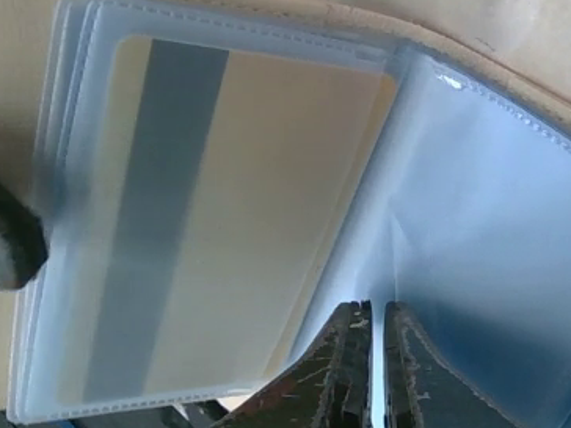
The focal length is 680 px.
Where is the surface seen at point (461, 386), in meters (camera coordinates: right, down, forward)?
(0.025, 0.024, 0.092)

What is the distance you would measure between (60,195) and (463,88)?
76 millimetres

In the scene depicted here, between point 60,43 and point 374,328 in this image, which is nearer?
point 60,43

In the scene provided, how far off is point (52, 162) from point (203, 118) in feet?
0.09

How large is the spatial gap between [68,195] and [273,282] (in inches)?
1.94

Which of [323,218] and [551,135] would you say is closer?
[551,135]

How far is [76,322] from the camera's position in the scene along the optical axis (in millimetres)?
140

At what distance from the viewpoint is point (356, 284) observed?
0.15 metres

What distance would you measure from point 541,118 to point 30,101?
0.286 feet

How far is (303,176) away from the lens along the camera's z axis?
0.14 metres

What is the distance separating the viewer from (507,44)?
125 millimetres

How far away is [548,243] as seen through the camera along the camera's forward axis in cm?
11.9

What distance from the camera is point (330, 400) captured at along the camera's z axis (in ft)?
0.30

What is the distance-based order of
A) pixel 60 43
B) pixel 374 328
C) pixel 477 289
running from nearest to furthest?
pixel 60 43 < pixel 477 289 < pixel 374 328

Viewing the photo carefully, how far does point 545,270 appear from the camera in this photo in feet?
0.39

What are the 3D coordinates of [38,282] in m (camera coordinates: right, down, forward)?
(-0.045, 0.013, 0.133)

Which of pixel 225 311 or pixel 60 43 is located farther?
pixel 225 311

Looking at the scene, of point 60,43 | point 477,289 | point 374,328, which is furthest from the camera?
point 374,328

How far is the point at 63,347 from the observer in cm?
14.2

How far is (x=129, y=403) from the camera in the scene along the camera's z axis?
0.511ft

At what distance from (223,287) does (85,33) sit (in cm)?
6.1

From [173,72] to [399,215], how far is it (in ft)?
0.18

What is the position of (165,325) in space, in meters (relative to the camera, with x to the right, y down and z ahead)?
(-0.025, 0.023, 0.148)
